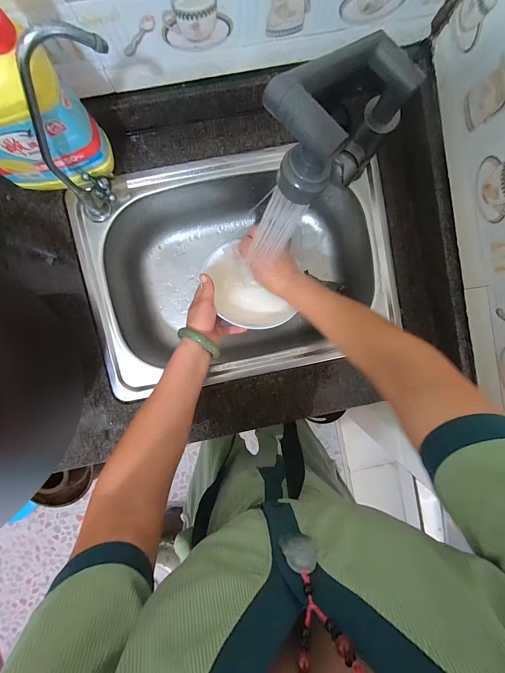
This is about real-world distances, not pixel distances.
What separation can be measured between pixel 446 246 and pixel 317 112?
0.317 meters

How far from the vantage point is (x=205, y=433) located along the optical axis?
463mm

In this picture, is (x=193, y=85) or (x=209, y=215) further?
(x=209, y=215)

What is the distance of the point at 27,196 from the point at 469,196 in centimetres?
65.7

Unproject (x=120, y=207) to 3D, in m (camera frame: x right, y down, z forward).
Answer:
(-0.213, -0.208, 0.433)

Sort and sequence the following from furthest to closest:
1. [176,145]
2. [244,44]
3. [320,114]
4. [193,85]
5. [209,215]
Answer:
[209,215] > [176,145] > [193,85] > [244,44] > [320,114]

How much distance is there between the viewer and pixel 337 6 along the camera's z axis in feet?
1.028

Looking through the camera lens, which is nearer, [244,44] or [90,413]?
[244,44]

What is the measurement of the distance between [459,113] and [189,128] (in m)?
0.379

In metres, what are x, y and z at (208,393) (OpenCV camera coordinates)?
(-0.076, 0.096, 0.456)

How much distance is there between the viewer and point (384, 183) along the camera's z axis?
1.477ft

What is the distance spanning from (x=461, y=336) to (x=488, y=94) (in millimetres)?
310

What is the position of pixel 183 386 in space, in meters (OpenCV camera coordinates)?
(-0.092, 0.067, 0.356)

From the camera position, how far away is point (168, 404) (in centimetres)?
33.7

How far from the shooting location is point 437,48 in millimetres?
367

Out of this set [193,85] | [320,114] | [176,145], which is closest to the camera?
[320,114]

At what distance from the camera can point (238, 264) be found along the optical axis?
0.475 metres

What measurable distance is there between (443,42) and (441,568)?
0.586m

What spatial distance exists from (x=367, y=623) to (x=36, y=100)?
0.488m

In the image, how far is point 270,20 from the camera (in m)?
0.311

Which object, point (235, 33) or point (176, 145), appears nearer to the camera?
point (235, 33)

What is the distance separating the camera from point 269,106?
0.219 metres

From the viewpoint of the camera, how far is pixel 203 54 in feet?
1.107
